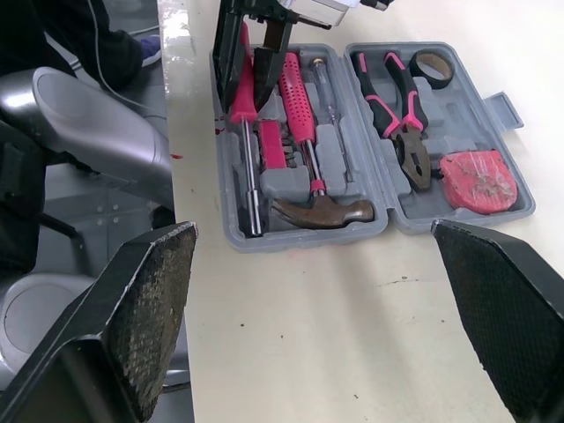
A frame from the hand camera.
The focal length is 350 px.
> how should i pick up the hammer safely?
grip it by the handle
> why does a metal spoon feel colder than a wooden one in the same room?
metal conducts heat away from your hand faster than wood does.
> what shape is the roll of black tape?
it's round like a ring, with a hole in the middle.
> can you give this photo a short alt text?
robot gripper reaching into an open toolkit
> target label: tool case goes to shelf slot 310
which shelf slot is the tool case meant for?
slot 310
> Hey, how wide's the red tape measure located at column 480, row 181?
5.8 centimetres, roughly.
